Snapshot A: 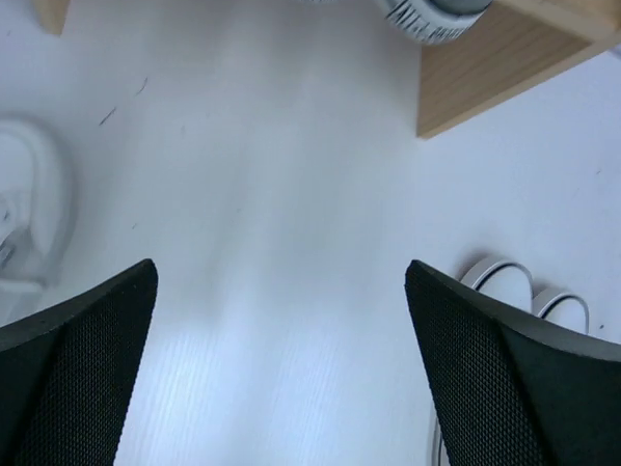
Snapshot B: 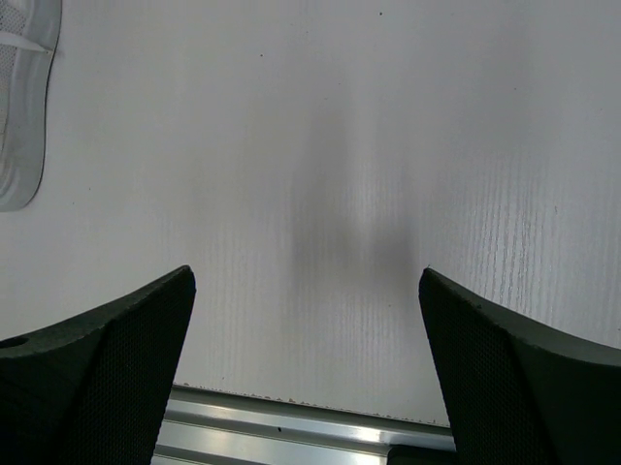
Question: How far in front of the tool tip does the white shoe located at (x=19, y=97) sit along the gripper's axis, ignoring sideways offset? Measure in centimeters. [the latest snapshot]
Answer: 18.4

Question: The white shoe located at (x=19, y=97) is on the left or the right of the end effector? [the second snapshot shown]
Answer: left

